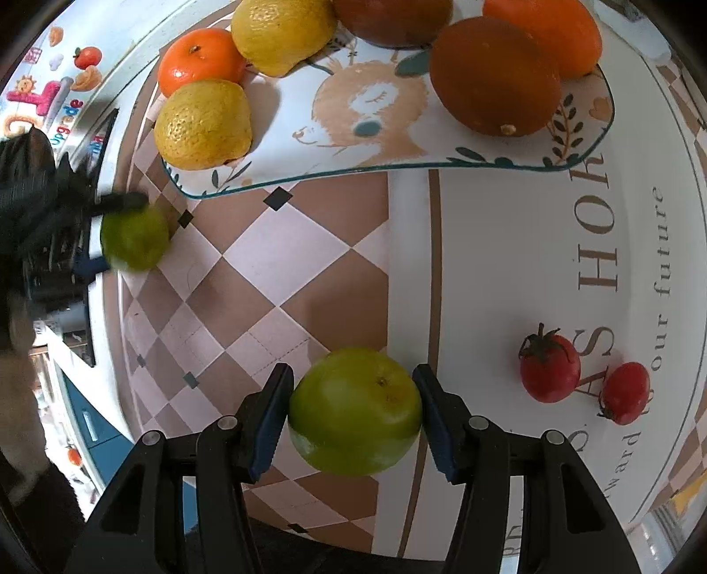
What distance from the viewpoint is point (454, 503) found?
0.12m

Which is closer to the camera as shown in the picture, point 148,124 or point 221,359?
point 221,359

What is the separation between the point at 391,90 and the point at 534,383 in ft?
0.51

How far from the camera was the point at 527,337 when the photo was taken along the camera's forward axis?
0.10 m

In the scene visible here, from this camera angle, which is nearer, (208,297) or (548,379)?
(548,379)

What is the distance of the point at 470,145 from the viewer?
9.4cm

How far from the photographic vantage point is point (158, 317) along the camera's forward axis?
0.18 m

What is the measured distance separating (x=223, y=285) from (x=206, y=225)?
0.144ft

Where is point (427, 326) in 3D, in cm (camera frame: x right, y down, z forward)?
(3.5, 1.2, 12.2)

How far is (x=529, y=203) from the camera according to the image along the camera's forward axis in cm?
10.3

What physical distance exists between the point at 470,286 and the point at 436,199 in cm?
4.3

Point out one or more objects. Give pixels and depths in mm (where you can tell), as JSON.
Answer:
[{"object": "illustrated plate", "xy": [366, 119], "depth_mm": 114}, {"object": "blue cabinet", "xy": [88, 423]}, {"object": "checkered tablecloth", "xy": [247, 283], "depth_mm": 150}]

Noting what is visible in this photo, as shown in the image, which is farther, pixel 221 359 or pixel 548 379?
pixel 221 359

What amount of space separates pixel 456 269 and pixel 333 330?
0.07 m

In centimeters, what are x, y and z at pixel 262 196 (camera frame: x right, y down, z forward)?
(-5.1, -5.9, 14.4)

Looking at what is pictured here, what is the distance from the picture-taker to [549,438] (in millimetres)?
58

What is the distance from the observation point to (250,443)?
0.07 metres

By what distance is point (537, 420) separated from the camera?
0.11 meters
